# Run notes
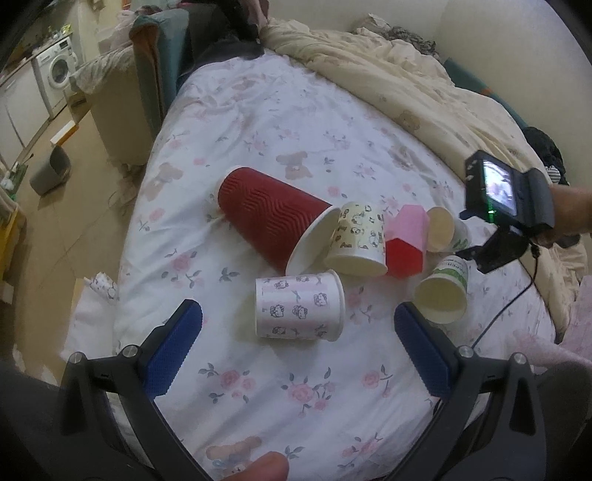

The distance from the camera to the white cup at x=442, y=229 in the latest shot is 287mm.
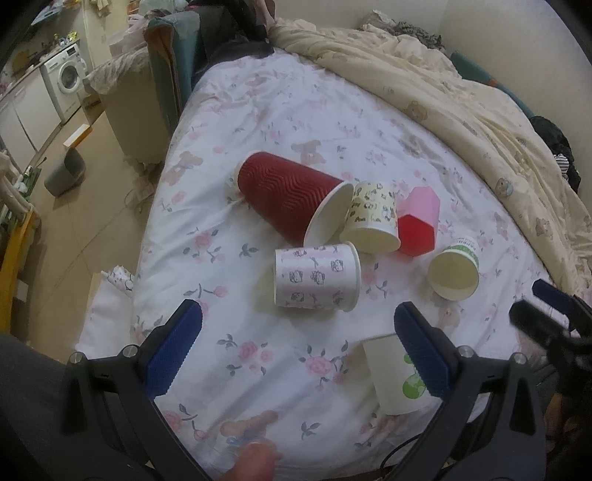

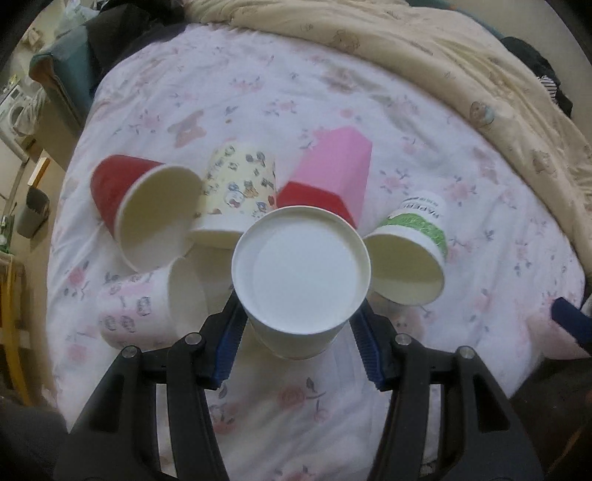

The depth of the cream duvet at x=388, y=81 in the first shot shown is 474mm.
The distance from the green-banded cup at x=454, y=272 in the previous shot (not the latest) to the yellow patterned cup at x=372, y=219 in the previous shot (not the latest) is 135mm.
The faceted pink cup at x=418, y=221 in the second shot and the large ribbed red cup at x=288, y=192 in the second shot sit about 157mm from each other.
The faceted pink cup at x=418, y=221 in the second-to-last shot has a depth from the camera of 247mm.
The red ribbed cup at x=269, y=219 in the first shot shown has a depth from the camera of 211mm.
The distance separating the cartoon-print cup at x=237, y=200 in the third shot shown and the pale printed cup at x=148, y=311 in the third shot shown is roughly 88mm.
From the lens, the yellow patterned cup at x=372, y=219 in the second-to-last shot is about 230mm away.
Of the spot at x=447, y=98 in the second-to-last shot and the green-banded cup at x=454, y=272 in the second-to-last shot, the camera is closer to the green-banded cup at x=454, y=272 in the second-to-last shot.
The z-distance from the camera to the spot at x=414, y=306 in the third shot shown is 174mm.
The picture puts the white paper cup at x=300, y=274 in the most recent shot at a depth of 83mm.
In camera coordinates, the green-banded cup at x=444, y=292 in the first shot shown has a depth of 230mm.
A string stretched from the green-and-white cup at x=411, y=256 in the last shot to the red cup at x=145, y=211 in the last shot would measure 179mm.
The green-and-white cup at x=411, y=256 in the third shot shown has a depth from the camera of 137mm.
